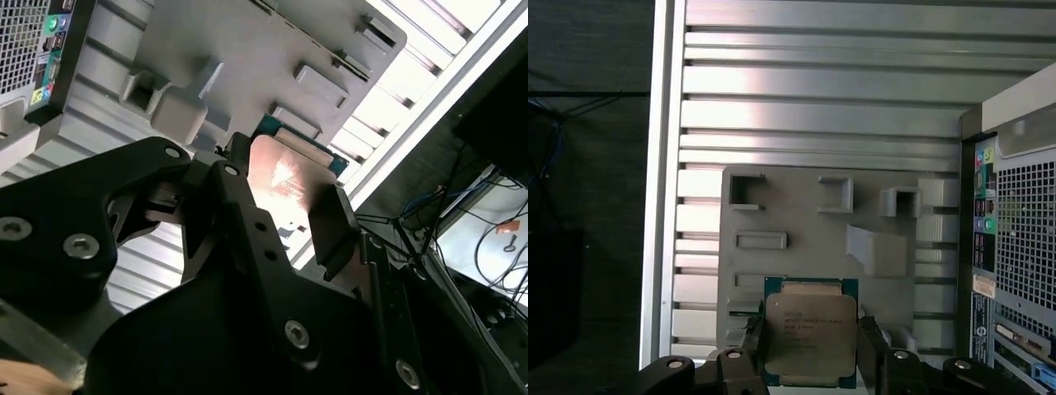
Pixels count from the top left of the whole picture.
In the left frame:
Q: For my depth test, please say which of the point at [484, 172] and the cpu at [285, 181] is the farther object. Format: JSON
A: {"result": "point at [484, 172]"}
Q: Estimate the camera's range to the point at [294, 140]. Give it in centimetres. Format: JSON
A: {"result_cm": 14}
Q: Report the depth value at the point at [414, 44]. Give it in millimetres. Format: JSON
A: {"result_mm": 316}
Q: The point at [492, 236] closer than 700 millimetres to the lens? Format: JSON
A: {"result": false}
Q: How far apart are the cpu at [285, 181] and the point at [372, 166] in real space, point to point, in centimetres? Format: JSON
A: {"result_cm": 27}
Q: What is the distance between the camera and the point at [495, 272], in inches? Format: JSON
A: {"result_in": 57}
